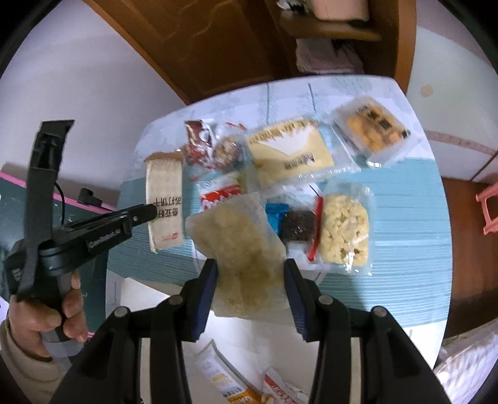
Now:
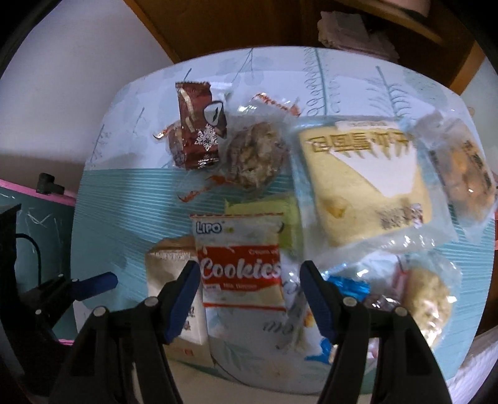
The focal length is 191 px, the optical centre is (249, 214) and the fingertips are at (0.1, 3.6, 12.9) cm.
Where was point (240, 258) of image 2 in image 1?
[221, 195]
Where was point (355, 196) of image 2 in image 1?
[269, 157]
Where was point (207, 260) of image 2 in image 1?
[206, 201]
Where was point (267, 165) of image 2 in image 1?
[228, 154]
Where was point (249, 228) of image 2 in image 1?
[223, 180]
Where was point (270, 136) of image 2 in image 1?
[230, 141]
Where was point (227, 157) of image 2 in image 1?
[212, 156]
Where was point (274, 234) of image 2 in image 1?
[235, 180]
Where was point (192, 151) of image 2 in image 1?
[195, 155]
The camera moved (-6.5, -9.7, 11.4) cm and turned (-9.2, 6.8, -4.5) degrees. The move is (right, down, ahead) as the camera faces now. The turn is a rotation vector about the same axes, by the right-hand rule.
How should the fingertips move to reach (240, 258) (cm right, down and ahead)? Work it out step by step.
Match in image 1: (221, 195)
Lens distortion: small
With the camera's turn undone = (221, 195) rotated by (9.2, -6.8, 4.5) degrees = (199, 159)
Shift in y = 159 - 258 = -99 px
Pixels from centre = 159 - 214 = -55 px
Depth = (focal length * move down - pixels from centre * move ahead) / shift = (191 * (-9.7) - (-55) * 11.4) / (-99) = (-1852.7 - (-627)) / (-99) = -1225.7 / (-99) = 12.4 cm
Right of the camera: about -0.6 cm
Down from the camera: about 3.0 cm
Offset = (right, down, depth) - fingertips = (-0.6, 3.0, 12.4) - (0.1, 3.6, 12.9) = (-0.7, -0.6, -0.5) cm
Would closing now pinch that exact spot? yes
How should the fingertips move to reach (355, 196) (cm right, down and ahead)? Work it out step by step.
Match in image 1: (269, 157)
Lens distortion: too large to triangulate
Depth by eye: about 11.4 cm
Right of the camera: about 7.2 cm
Down from the camera: about -1.2 cm
Offset = (right, down, depth) - fingertips = (7.2, -1.2, 11.4) - (0.1, 3.6, 12.9) = (7.1, -4.8, -1.5) cm
Would closing now pinch that exact spot? no
